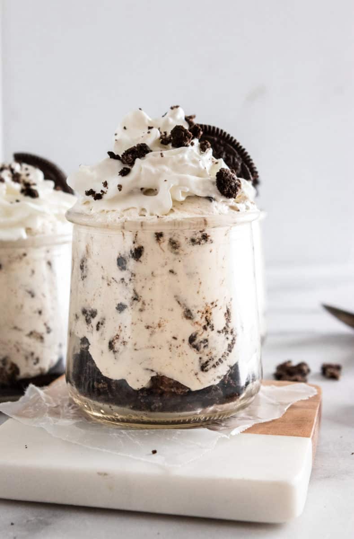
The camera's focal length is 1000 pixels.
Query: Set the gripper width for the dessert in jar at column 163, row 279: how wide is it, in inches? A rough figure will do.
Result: 3 in
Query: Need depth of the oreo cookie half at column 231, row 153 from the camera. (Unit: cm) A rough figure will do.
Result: 43 cm
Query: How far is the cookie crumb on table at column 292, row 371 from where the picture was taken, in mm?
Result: 518 mm
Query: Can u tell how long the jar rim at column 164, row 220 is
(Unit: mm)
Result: 72 mm
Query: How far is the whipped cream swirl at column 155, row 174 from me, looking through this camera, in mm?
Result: 383 mm
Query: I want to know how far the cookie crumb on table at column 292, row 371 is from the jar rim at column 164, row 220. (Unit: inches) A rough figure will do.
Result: 7 in
